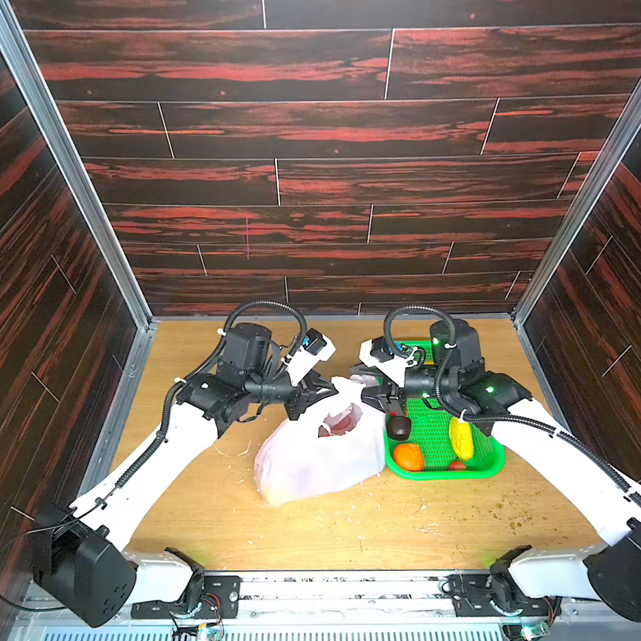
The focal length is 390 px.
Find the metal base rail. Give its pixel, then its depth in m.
(282, 606), 0.760 m
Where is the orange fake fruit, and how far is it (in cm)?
(409, 456), 86.7 cm
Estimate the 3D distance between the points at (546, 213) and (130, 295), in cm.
116.4
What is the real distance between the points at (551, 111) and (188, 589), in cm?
113.5
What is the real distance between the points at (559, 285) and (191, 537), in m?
1.113
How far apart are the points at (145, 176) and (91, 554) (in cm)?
81.4
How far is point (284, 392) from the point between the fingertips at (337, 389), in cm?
11.7
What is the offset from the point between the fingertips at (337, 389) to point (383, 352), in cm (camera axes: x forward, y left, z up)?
-12.9, -6.0, 6.5
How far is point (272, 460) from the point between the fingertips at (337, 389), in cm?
18.3
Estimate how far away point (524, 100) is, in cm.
77.6
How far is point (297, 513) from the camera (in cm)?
85.7
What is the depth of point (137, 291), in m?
1.167
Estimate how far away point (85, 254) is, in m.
0.962
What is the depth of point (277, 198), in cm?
92.8
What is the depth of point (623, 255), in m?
0.836
